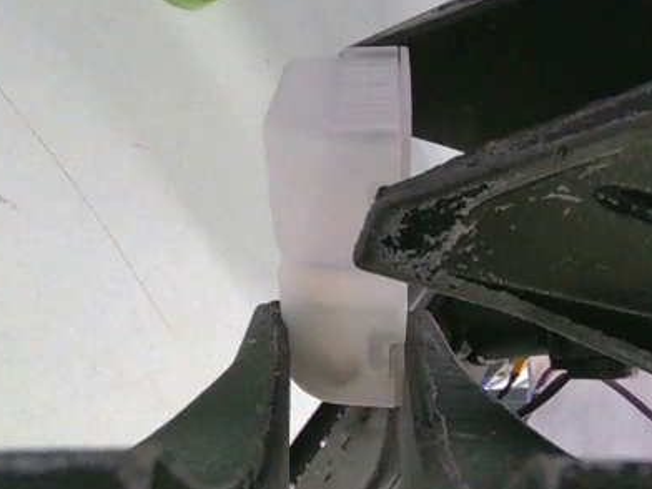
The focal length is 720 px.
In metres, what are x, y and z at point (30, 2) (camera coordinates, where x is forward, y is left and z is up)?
(0.325, 0.131, 0.108)

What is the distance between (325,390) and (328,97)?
46mm

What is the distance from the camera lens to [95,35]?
0.346 metres

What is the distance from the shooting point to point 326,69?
123 mm

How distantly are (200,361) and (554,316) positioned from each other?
26.8 centimetres

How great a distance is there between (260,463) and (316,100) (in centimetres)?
6.0

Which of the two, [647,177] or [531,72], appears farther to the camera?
[531,72]

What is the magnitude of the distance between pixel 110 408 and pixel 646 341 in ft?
0.844

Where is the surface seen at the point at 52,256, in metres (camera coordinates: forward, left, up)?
(0.312, 0.116, -0.005)

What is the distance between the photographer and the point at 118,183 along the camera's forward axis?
13.44 inches

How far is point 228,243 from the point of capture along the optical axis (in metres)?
0.382

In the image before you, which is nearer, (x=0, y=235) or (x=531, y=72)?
(x=531, y=72)

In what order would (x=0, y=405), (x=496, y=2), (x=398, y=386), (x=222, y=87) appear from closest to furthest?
1. (x=398, y=386)
2. (x=496, y=2)
3. (x=0, y=405)
4. (x=222, y=87)

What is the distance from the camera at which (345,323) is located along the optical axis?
0.124 m

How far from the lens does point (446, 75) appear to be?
140 mm

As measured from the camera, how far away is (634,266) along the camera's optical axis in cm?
11.0

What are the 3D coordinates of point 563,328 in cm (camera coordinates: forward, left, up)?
(11.4, -3.8, -1.4)

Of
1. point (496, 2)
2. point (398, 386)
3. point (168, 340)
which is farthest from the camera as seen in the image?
point (168, 340)

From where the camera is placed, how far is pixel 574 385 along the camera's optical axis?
637 mm

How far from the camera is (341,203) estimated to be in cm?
11.2

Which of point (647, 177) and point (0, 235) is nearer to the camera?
point (647, 177)

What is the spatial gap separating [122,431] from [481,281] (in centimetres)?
25.1
